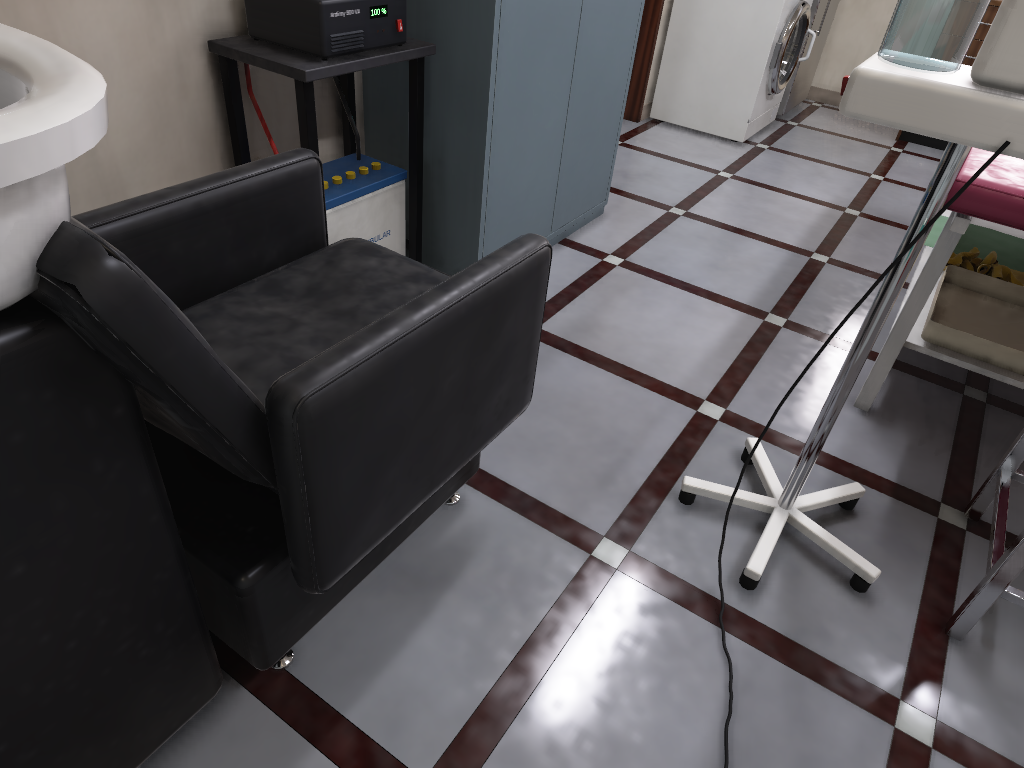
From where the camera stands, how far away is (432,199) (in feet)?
6.823

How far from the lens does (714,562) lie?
1.426 meters

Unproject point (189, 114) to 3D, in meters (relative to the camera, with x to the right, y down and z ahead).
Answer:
(-0.755, -0.631, 1.614)

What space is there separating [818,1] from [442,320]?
12.523ft

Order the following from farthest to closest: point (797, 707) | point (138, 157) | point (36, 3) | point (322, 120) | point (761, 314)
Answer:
point (761, 314), point (322, 120), point (138, 157), point (36, 3), point (797, 707)

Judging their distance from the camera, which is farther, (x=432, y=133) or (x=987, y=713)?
(x=432, y=133)

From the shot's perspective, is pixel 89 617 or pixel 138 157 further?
pixel 138 157

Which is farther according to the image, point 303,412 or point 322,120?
point 322,120

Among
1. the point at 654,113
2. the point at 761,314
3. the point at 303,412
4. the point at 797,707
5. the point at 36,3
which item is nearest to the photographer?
the point at 303,412

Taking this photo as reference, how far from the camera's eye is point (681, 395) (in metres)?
1.871

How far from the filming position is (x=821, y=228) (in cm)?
288.3

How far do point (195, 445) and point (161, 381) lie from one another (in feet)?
0.711

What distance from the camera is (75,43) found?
135.6 cm

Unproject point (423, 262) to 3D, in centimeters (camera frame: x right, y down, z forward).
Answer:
(-28.6, -39.3, 222.8)

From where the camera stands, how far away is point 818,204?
3099 mm

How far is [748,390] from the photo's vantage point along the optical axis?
1.918 meters

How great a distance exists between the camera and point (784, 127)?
4.033 metres

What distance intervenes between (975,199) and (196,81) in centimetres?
170.2

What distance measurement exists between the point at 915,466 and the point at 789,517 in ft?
1.622

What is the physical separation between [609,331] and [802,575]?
92.3 cm

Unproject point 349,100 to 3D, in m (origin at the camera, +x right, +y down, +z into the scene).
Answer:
(-0.459, -0.800, 1.945)

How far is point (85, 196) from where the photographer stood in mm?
1490

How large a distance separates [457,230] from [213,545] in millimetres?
1326
